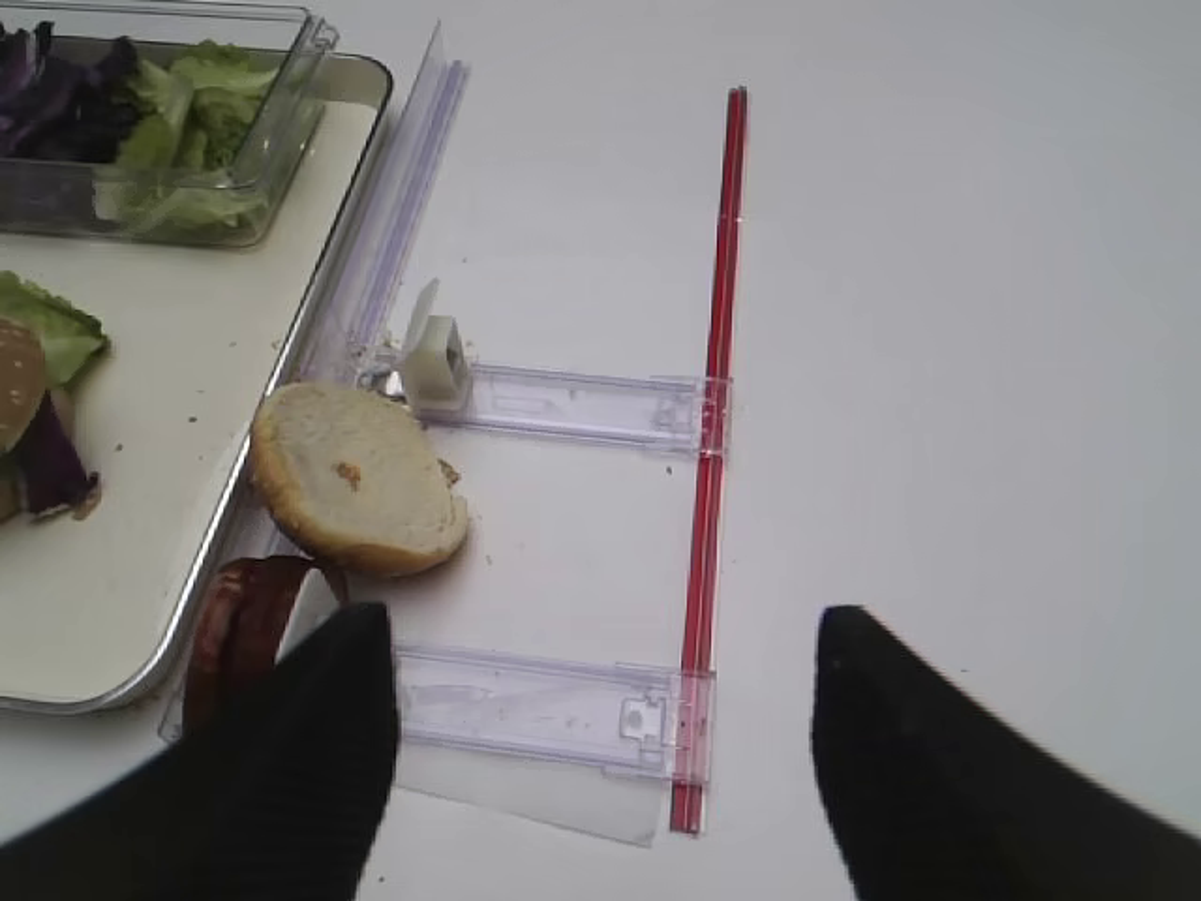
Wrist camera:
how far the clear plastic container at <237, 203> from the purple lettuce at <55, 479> 0.149 meters
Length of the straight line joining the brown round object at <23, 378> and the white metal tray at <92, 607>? 0.091 meters
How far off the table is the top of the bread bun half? 0.055 meters
